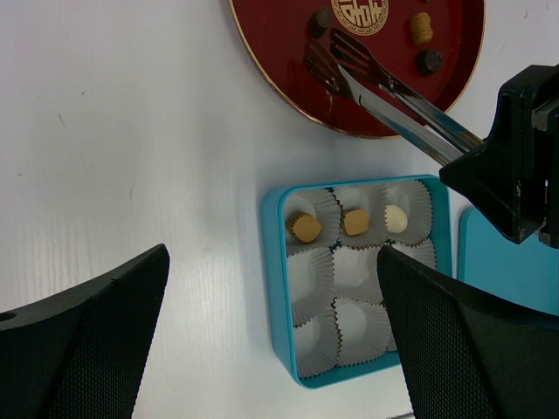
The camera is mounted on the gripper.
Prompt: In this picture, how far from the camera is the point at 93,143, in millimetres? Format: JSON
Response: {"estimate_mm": 291}

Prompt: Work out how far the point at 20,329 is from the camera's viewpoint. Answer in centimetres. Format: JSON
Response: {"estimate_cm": 6.4}

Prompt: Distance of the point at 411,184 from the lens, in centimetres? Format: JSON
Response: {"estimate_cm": 36.9}

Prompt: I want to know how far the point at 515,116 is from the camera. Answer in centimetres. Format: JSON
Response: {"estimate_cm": 15.6}

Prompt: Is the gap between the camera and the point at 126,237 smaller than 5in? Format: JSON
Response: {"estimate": false}

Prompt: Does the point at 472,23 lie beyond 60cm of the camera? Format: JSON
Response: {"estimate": false}

